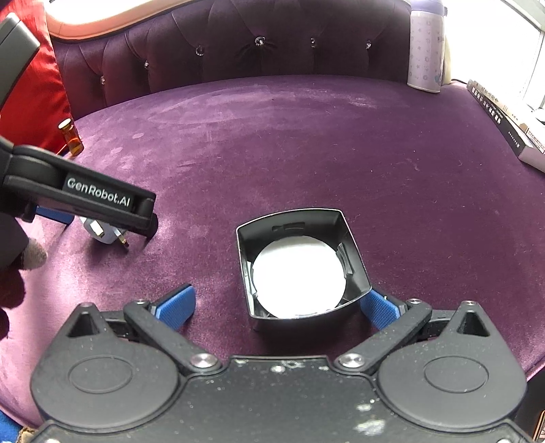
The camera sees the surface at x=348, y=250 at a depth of 12.4 centimeters.
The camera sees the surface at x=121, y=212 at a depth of 12.1 centimeters.
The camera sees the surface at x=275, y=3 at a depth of 28.6 centimeters.
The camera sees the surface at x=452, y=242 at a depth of 16.6 centimeters.
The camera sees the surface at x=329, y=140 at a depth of 23.7 centimeters.
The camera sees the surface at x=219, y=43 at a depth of 32.9 centimeters.
